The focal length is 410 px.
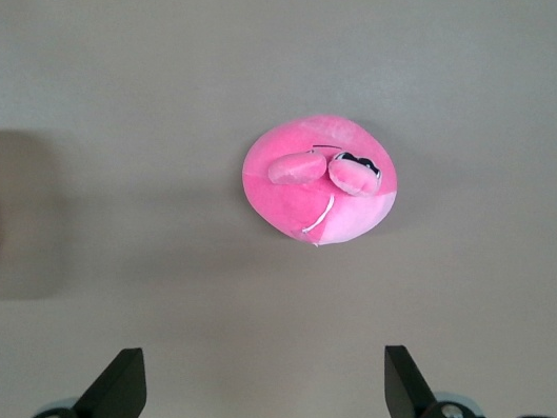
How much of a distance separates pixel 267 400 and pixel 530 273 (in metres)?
0.44

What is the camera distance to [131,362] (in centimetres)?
14.0

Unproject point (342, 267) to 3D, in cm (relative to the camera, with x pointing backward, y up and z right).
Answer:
(-59.7, -8.7, 9.5)

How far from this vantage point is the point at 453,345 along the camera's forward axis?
24.03 inches

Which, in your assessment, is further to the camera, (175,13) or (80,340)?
(80,340)

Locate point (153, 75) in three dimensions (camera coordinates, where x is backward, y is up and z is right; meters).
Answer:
(-0.560, 0.183, -0.171)

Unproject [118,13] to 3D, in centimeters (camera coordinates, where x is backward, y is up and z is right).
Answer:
(-54.6, 26.2, -21.4)

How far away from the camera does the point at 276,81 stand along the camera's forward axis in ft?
1.81

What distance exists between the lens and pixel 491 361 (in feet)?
2.01

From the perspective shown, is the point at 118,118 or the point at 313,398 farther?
the point at 313,398

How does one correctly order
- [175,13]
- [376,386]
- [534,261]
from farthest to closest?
[376,386] > [534,261] > [175,13]

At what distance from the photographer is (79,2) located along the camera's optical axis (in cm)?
54.7

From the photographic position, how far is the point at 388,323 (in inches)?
24.01

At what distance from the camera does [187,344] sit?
0.64m

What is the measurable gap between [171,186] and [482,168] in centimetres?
44.1

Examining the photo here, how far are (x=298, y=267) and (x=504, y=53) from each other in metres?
0.41

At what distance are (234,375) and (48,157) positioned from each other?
1.400 ft

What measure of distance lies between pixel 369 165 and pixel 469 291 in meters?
0.31

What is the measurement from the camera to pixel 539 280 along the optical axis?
0.58 metres

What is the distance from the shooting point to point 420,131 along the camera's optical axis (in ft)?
1.81

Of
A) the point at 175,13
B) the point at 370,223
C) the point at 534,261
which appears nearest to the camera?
the point at 370,223

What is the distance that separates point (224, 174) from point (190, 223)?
90 mm
